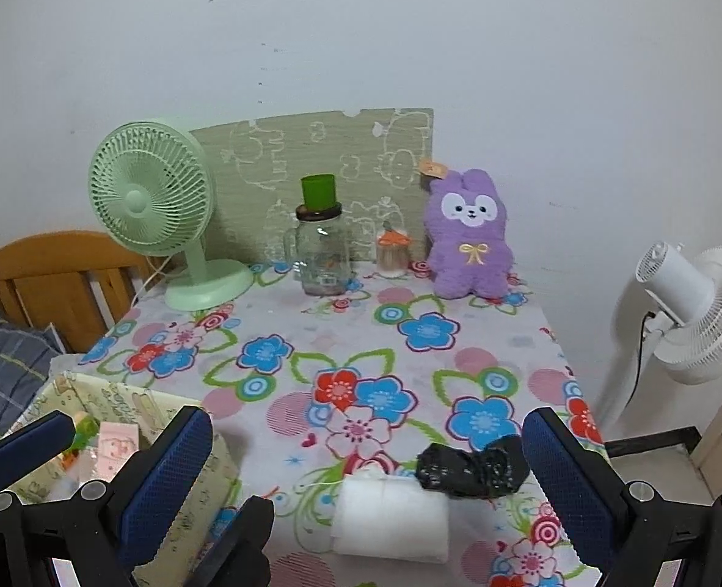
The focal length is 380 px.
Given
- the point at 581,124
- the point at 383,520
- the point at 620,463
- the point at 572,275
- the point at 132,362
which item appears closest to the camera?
the point at 383,520

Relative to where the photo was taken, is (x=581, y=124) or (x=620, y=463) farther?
(x=620, y=463)

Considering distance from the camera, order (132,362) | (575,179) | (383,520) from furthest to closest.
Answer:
(575,179)
(132,362)
(383,520)

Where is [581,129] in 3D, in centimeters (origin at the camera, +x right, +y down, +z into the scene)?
(40.0, -30.2, 55.3)

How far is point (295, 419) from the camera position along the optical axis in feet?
1.23

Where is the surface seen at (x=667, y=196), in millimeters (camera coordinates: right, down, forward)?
(639, -208, 576)

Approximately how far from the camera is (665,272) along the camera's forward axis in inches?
19.35

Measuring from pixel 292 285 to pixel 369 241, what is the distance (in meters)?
0.17

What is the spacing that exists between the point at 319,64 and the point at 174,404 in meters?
0.56

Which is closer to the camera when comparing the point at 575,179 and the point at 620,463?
the point at 575,179

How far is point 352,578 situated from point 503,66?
2.345 feet

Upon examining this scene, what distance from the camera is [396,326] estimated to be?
518 mm

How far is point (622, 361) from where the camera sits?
0.78 metres

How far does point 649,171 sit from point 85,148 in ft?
3.96

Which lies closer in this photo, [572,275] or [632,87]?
[632,87]

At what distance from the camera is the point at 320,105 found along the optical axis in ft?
1.95

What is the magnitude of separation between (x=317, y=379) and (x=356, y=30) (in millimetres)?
551

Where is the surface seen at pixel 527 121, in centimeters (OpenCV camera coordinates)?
(29.0, -30.4, 56.5)

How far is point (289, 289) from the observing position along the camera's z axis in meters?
0.63

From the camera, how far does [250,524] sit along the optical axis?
0.09m

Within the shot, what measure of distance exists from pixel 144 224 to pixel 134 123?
14.9cm

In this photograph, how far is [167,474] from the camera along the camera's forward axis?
0.08m

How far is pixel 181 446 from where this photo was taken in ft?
0.28
